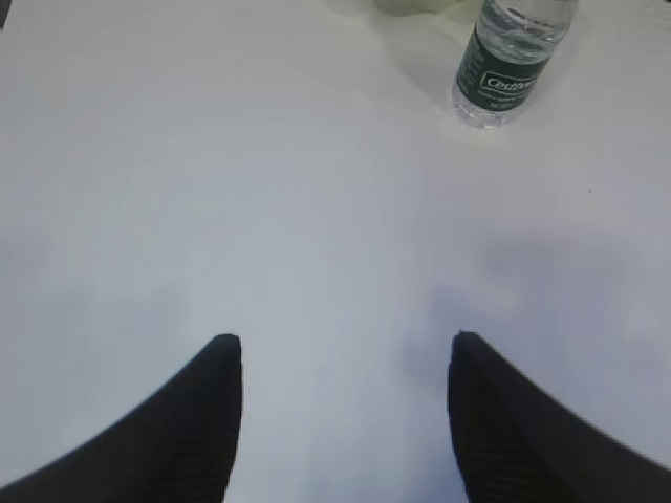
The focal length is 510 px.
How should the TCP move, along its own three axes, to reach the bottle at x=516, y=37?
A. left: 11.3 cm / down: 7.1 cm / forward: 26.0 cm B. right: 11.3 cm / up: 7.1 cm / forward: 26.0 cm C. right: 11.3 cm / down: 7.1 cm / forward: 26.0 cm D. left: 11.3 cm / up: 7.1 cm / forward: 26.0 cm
B
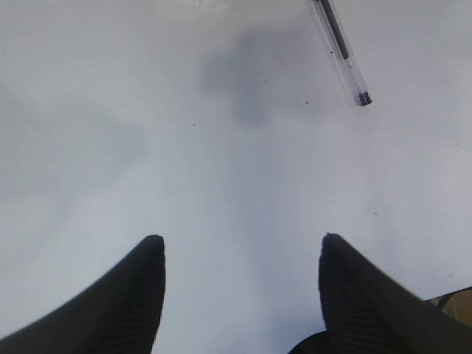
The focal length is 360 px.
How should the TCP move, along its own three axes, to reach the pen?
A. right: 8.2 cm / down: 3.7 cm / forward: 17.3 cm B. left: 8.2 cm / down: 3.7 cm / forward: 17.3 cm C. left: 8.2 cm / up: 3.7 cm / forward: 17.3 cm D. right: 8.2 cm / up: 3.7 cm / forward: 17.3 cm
D
